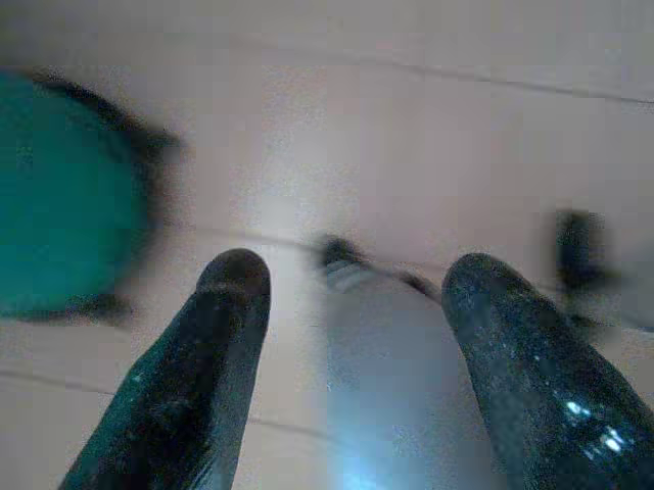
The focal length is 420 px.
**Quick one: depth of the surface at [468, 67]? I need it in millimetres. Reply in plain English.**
About 597 millimeters from the camera.

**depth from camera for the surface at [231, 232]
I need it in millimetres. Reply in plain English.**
Close to 631 millimeters.

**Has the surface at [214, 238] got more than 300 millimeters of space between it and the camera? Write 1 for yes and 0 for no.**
1

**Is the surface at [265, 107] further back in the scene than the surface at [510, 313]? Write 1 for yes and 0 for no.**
1

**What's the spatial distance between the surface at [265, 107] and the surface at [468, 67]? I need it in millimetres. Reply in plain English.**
Close to 304 millimeters.

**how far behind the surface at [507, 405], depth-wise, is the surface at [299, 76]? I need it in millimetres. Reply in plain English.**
That's about 539 millimeters.

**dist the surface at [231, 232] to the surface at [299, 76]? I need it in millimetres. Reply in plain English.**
Straight line: 255 millimeters.

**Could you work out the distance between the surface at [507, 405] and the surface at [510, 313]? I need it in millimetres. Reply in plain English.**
About 16 millimeters, straight-line.

